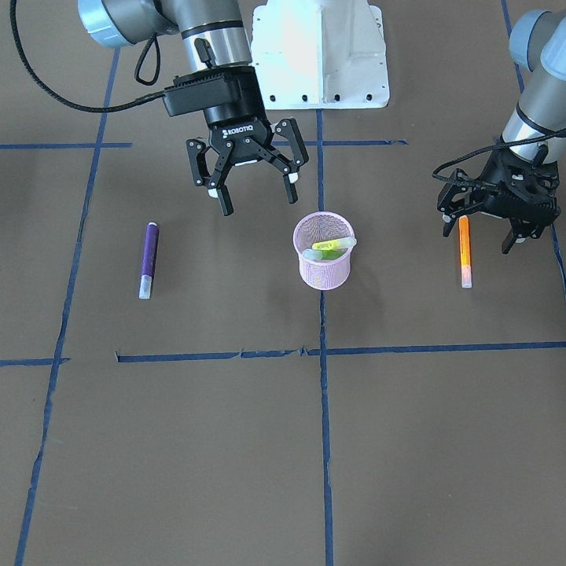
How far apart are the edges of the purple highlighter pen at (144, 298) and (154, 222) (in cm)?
13.2
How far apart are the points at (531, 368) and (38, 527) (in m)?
0.73
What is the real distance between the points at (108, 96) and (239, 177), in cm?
30.7
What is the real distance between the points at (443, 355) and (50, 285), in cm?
62.8
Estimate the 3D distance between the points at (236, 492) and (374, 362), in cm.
26.9
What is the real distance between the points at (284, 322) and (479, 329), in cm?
30.8
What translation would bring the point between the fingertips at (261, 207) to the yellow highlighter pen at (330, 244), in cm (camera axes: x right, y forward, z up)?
8.5, 11.7, -4.0
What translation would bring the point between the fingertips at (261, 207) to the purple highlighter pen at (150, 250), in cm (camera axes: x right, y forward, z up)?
-20.9, 16.1, -4.5
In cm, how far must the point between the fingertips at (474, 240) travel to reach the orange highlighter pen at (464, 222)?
13.9
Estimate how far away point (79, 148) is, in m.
0.97
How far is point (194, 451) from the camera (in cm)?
76.3
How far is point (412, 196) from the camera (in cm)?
96.1
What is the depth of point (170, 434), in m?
0.78
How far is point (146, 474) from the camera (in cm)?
75.3
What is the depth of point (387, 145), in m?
1.00
